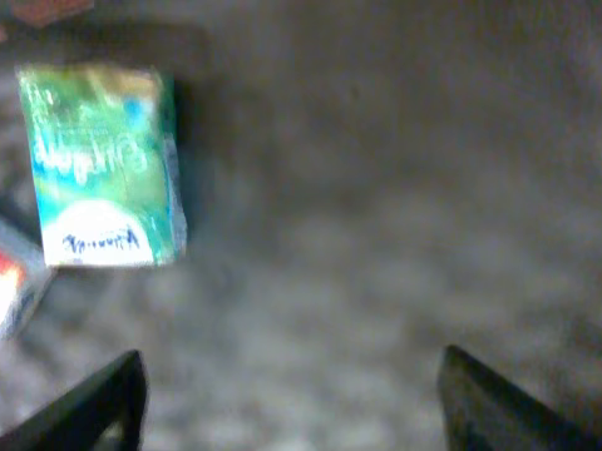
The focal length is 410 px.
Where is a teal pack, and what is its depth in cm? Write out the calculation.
Position in the image: (98, 107)
Edges: (93, 65), (113, 265)
Size in pixels = √((113 − 93)² + (265 − 65)²) = 201 px
Real size ≈ 7.1 cm
Distance = focal length × real size ÷ size in pixels = 410 × 7.1 ÷ 201 = 14.5 cm
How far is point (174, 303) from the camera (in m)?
0.184
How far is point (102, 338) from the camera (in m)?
0.190
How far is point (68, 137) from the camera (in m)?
0.141
